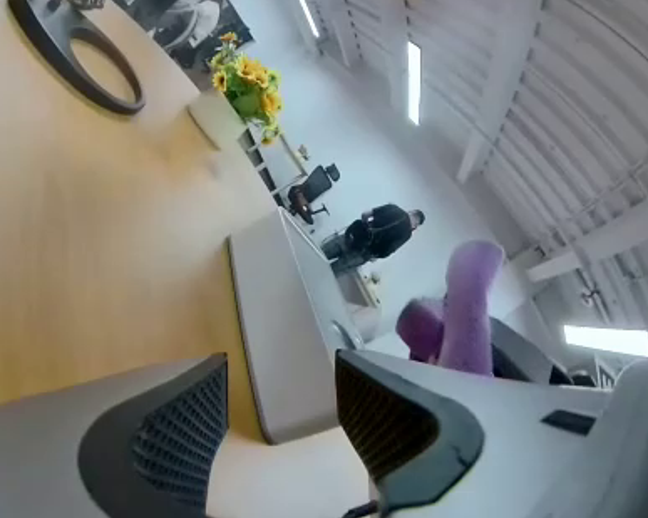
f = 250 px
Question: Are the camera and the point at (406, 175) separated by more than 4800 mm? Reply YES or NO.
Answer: NO

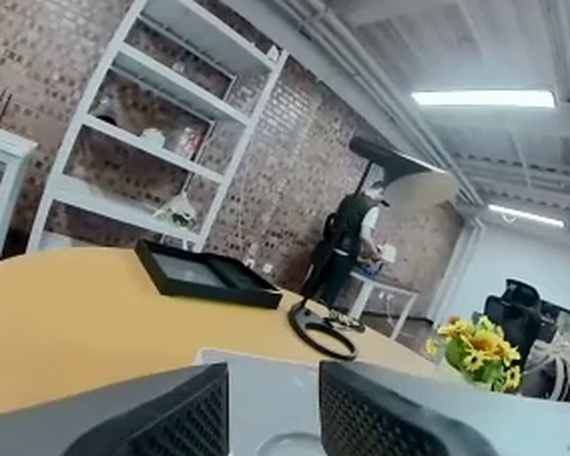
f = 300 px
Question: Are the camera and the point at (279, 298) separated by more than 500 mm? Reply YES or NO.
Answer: YES

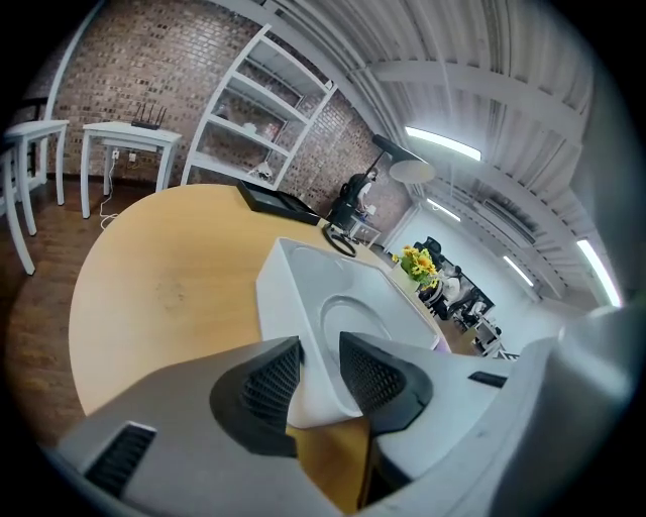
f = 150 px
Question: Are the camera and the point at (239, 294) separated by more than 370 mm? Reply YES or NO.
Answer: NO

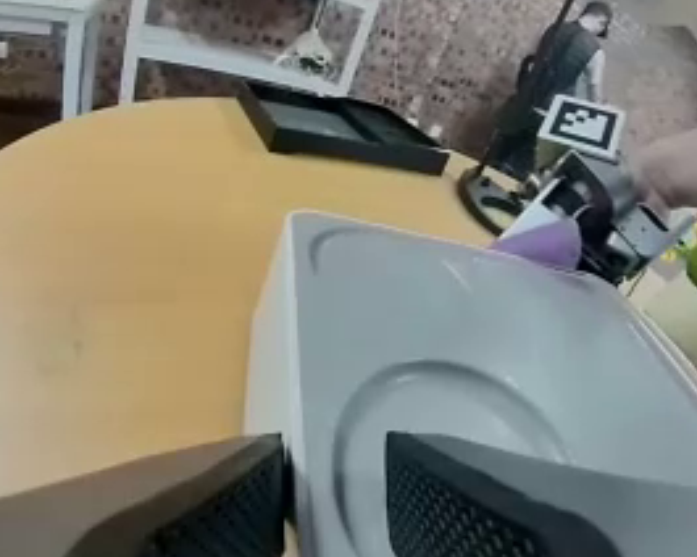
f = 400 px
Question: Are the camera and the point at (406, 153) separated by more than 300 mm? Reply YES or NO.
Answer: YES

